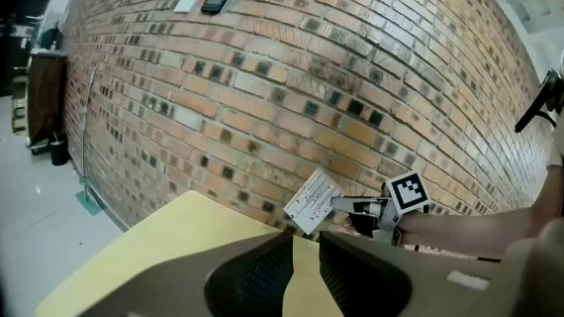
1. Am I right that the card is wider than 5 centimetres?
Yep.
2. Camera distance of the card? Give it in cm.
Roughly 34.8 centimetres from the viewpoint.
